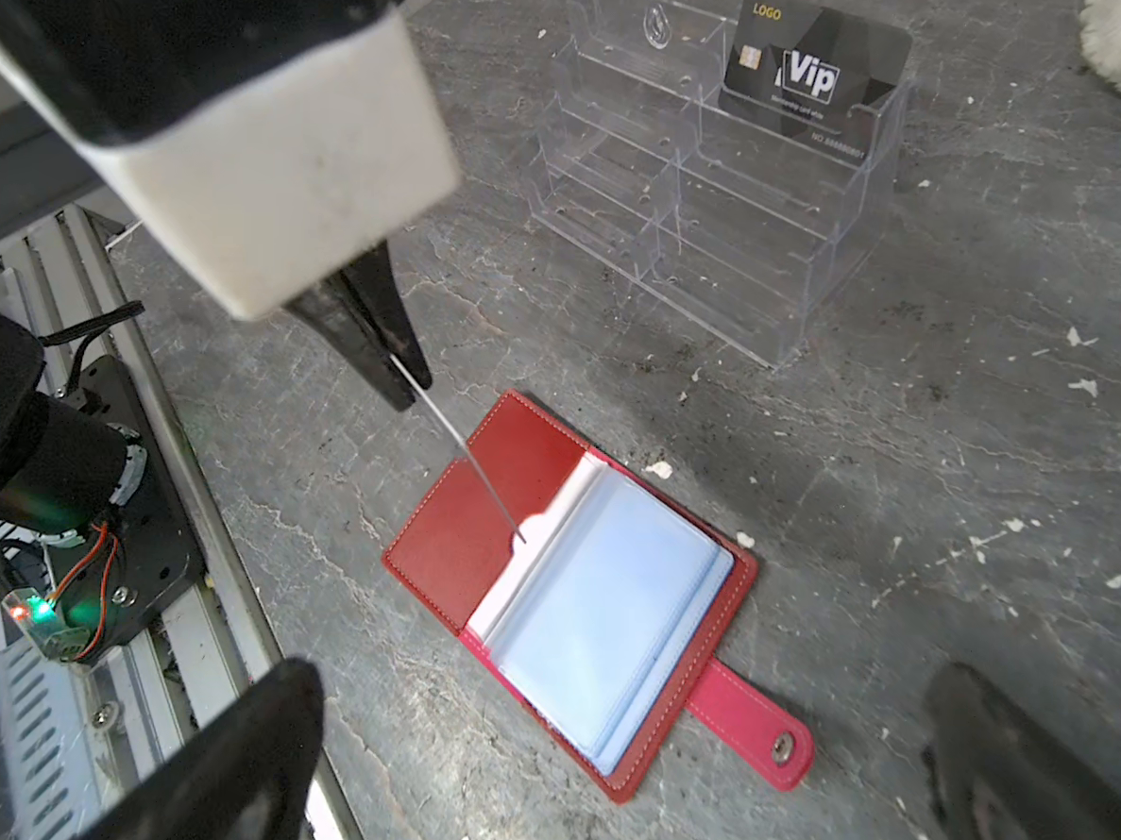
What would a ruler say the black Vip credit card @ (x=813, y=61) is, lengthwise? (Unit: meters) About 0.081 meters.
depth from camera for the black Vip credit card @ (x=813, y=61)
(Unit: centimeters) About 29.8 centimeters.
